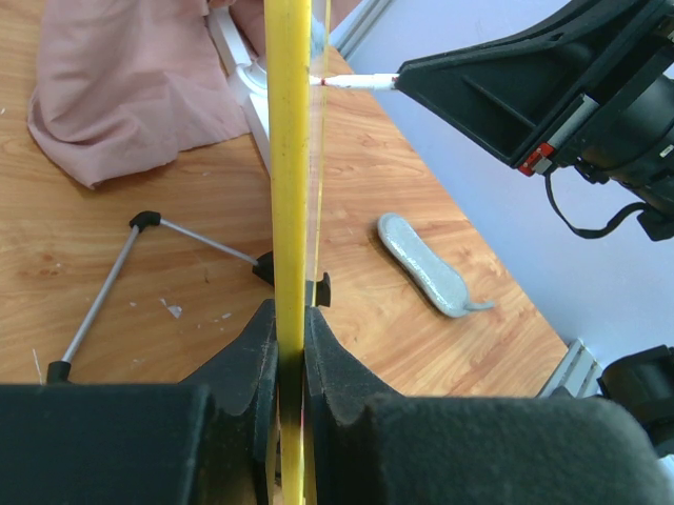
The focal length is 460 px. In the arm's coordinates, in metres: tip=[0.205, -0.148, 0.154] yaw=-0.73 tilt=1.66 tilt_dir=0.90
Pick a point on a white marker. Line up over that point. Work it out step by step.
White marker: at (372, 81)
Where the gripper would land: (130, 463)
Gap right in the picture ≈ 0.033 m
Gap up in the picture ≈ 0.167 m
Picture right, in the arm's axes = (cos(yaw), sin(yaw)) = (cos(-0.73), sin(-0.73)) = (0.745, -0.667)
Picture up, in the arm's axes = (-sin(yaw), cos(yaw)) = (0.667, 0.745)
Move = gap right × picture right + gap up × picture up = 0.033 × (0.745, -0.667) + 0.167 × (0.667, 0.745) = (0.136, 0.102) m
New position = tip + move = (0.205, -0.148) + (0.136, 0.102) = (0.341, -0.046) m
Length of the move = √(0.136² + 0.102²) = 0.170 m
Lined up already (within 0.02 m)? 0.170 ≥ 0.02, so no
